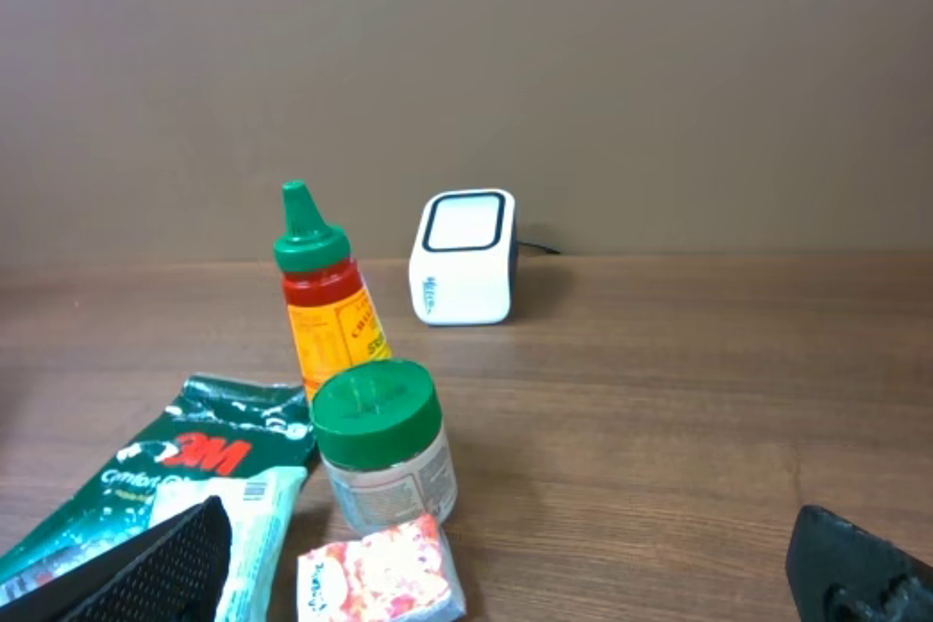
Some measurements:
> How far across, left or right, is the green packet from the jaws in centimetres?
Left 20 centimeters
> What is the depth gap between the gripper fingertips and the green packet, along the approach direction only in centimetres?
26 centimeters
